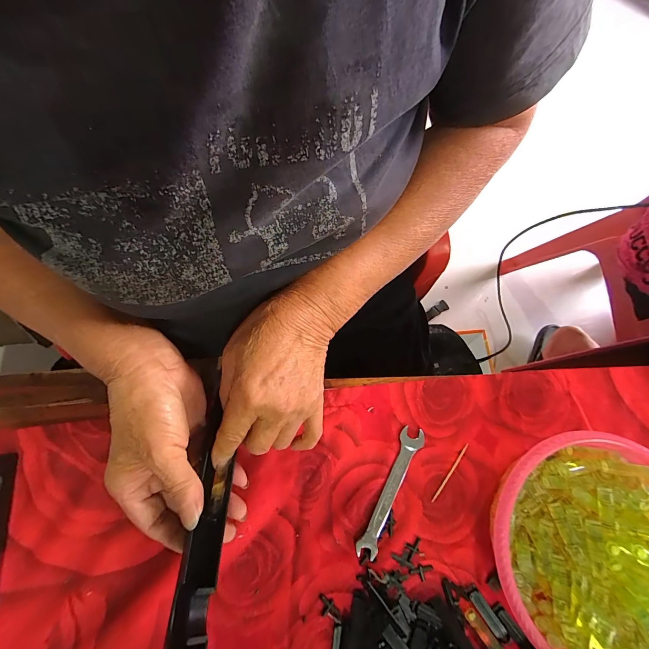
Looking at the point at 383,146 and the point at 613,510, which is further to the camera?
the point at 613,510

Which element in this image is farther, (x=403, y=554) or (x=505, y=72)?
(x=403, y=554)

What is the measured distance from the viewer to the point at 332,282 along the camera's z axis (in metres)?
0.23

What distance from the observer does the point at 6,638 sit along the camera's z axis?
0.25m

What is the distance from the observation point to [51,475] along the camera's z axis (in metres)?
0.28

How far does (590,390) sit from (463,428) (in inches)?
5.20

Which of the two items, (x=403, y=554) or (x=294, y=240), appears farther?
(x=403, y=554)

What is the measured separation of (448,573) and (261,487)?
18.0 centimetres

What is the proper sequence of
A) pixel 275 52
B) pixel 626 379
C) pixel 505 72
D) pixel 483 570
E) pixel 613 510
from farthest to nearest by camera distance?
pixel 626 379, pixel 483 570, pixel 613 510, pixel 505 72, pixel 275 52

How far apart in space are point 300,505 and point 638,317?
1.960 ft

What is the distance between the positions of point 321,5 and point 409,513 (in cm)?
34.4

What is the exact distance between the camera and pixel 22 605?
25.7cm

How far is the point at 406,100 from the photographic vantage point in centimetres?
16.6

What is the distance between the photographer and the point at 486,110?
0.706 feet

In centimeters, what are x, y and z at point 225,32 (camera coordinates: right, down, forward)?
(-3.5, -10.4, 11.0)

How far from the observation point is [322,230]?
20.5 centimetres

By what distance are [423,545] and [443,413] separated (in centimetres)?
11.6

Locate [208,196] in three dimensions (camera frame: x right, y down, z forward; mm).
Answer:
(-65, -71, 171)

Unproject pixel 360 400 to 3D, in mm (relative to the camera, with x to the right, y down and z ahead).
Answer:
(35, 74, 300)

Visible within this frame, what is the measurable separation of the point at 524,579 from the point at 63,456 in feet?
1.31

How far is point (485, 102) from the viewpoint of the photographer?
211 millimetres

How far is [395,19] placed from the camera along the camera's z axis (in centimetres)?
13.1

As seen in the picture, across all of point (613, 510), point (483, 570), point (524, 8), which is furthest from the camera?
point (483, 570)
